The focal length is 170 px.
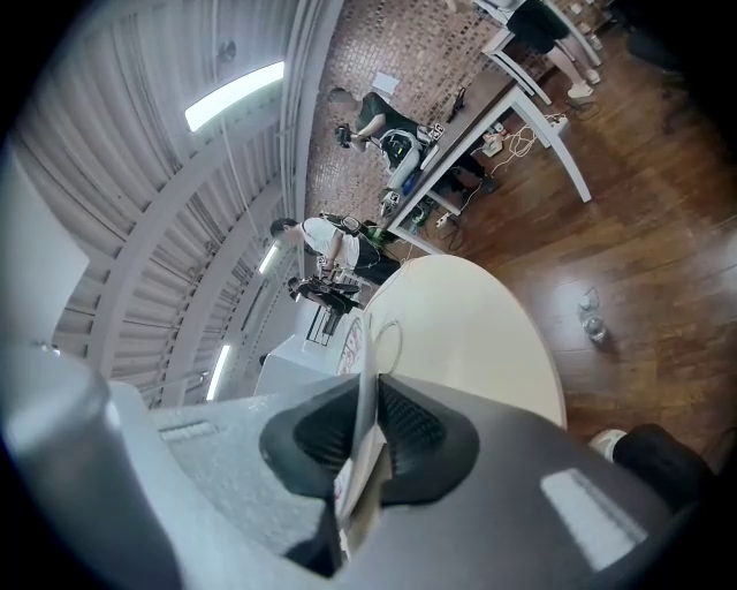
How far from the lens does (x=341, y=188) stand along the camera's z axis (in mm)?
3111

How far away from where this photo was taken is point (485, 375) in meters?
0.186

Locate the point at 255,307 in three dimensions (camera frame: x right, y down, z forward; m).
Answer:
(-3.157, 0.376, 4.120)

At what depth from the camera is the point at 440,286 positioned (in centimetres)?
35.9

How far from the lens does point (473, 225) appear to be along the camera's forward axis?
1364 millimetres

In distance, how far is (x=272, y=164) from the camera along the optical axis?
2.545m

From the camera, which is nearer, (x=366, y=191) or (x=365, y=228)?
(x=365, y=228)

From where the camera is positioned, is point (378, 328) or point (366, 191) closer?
point (378, 328)

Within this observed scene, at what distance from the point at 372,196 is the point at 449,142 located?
2736 mm

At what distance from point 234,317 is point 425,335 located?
480.8 centimetres

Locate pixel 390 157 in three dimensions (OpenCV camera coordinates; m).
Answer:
(0.147, -1.163, 1.273)

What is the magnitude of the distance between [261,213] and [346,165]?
171.0 cm

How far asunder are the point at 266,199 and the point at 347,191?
1.548 meters

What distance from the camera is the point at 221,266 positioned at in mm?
2239

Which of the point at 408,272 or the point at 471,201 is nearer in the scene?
the point at 408,272

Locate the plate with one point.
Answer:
(369,346)

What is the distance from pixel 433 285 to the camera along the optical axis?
38.5cm

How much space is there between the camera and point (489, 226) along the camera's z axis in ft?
3.842
